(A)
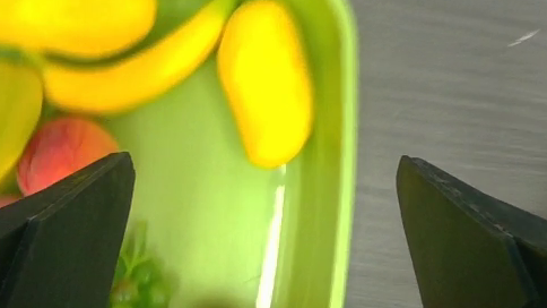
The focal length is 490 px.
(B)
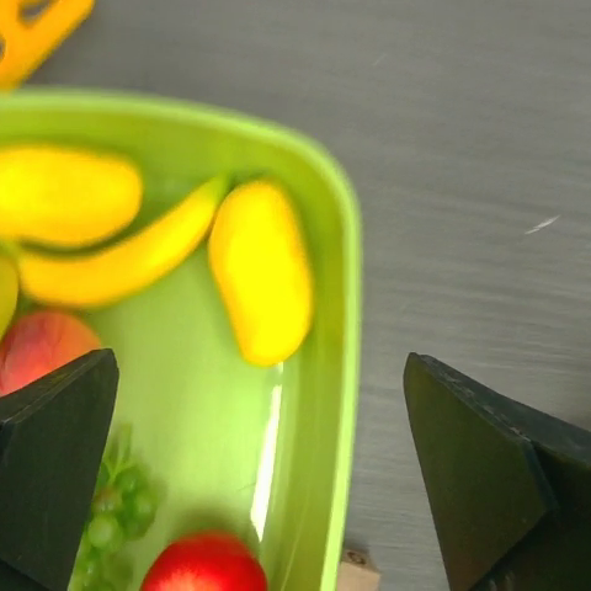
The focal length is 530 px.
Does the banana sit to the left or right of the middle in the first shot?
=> left
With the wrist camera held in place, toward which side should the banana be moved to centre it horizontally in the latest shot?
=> right
